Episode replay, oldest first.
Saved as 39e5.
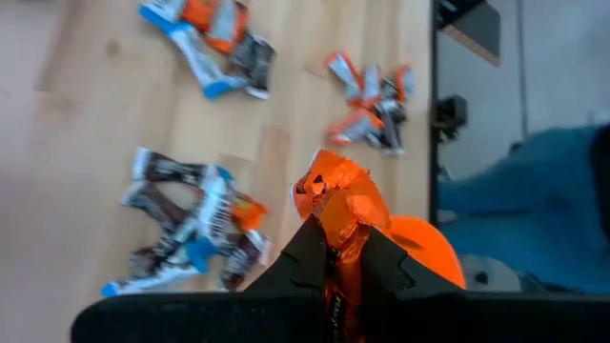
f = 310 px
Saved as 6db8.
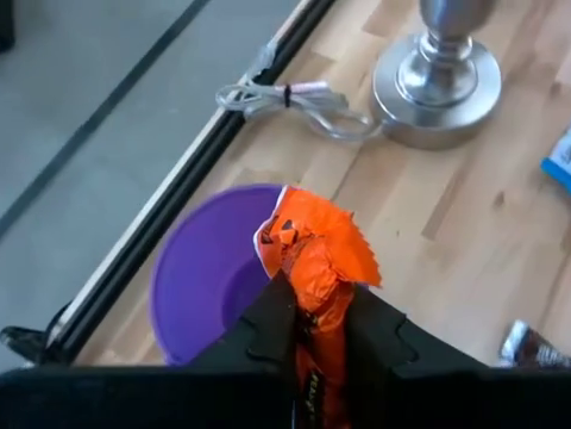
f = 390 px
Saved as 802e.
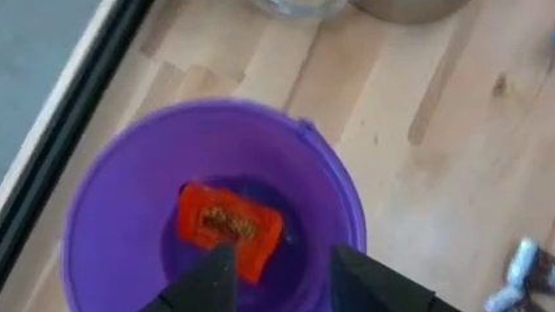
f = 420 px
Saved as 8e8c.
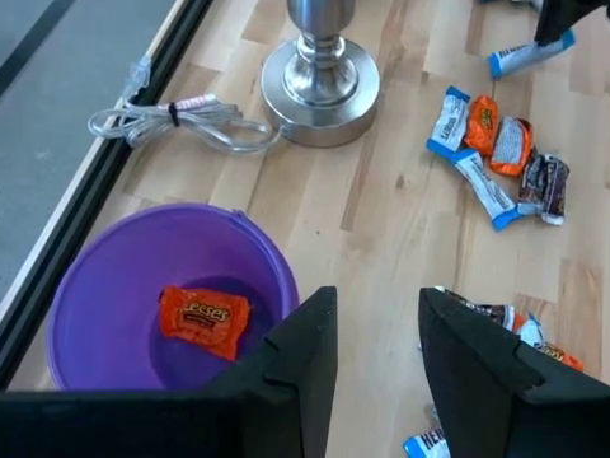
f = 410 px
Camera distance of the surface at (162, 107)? The depth is 41.4cm.
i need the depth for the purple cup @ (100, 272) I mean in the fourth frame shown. Estimated at 29.2cm.
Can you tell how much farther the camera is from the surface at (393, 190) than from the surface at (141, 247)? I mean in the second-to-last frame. The surface at (393, 190) is 4.4cm farther back.
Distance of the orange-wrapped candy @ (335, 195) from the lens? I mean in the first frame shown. That's 9.4cm.
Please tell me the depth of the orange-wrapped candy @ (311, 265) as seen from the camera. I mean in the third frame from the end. About 9.0cm.
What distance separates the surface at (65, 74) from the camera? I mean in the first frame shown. Looks like 29.9cm.
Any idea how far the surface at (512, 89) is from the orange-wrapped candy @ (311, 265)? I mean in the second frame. Looks like 42.8cm.
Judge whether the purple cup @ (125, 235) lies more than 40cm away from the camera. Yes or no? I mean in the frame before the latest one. No.
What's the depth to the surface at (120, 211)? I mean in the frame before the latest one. I'd estimate 23.8cm.
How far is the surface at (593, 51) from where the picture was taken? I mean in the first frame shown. Estimated at 286.0cm.
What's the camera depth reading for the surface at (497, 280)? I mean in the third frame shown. The depth is 30.3cm.
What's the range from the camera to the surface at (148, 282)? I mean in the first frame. Roughly 27.8cm from the viewpoint.
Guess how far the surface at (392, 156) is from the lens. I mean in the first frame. I'd say 46.1cm.
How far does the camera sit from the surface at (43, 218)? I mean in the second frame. It's about 151.4cm away.
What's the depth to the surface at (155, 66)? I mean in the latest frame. Its depth is about 46.3cm.
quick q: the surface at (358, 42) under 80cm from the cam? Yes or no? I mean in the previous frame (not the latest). Yes.
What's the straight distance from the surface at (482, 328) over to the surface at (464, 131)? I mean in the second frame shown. ~18.7cm
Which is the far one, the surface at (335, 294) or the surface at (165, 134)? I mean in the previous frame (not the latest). The surface at (165, 134) sits farther back.
